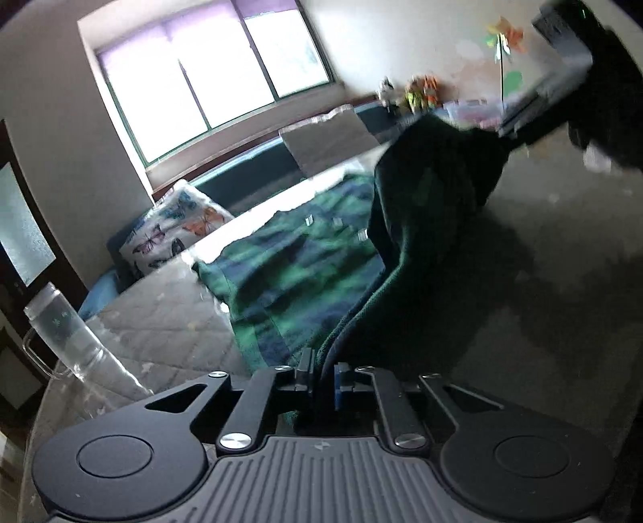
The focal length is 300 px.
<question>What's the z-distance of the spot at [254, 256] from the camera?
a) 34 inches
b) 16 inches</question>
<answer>b</answer>
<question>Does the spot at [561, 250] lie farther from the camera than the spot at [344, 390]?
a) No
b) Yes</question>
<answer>b</answer>
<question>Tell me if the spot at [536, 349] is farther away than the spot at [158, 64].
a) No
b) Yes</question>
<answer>a</answer>
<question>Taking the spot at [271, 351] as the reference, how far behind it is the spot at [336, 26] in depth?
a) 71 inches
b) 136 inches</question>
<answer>a</answer>
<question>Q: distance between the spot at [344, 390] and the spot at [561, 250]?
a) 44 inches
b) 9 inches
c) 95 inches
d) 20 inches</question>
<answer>b</answer>
